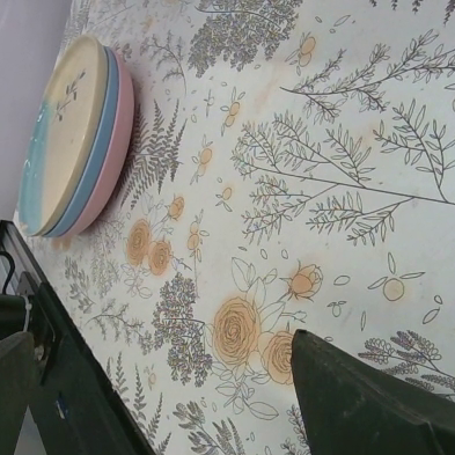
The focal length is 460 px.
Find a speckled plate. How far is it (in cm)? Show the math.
Pixel: (63, 139)
Edge pixels: (36, 234), (91, 37)
Size in pixels = sqrt((91 - 36)**2 + (234 - 37)**2) = 205 px
True size ~ 19.7 cm
Distance from the camera = focal length * true size / size in pixels = 460 * 19.7 / 205 = 44.2 cm
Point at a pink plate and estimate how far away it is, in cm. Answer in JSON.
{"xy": [124, 112], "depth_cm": 39.6}
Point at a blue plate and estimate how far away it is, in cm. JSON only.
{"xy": [88, 180], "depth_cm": 39.4}
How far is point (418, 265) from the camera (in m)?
0.179
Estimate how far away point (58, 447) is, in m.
0.452
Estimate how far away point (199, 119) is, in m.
0.332
